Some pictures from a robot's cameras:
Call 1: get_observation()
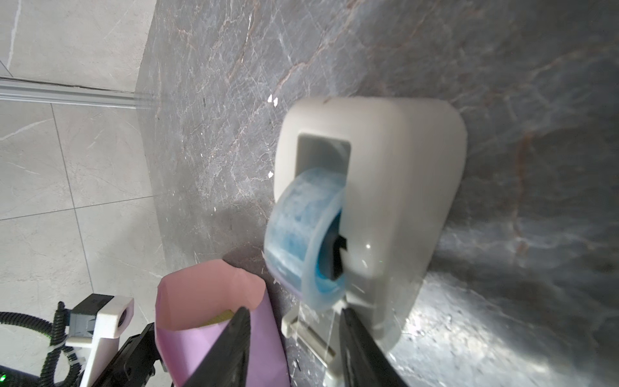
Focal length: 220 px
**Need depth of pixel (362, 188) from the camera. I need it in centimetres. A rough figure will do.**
6

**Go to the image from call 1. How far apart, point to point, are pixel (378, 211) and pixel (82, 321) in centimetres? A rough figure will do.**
32

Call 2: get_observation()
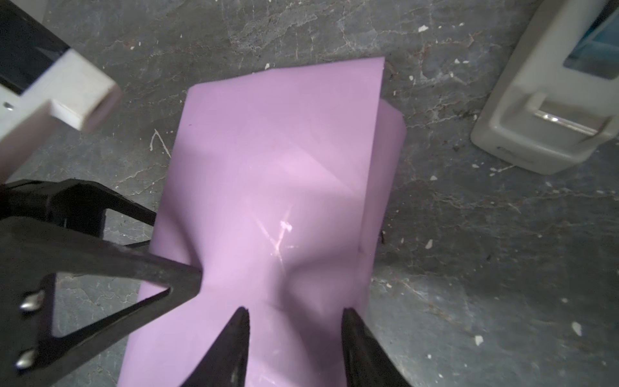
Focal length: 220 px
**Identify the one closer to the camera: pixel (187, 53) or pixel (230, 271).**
pixel (230, 271)

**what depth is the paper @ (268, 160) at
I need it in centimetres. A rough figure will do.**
11

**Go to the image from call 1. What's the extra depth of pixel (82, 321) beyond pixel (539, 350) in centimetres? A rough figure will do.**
15

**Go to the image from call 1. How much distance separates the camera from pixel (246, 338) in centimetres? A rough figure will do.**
9

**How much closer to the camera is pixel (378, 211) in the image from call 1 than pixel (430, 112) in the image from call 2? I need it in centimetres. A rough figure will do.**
10

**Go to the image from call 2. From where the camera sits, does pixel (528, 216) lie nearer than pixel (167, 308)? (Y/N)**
N

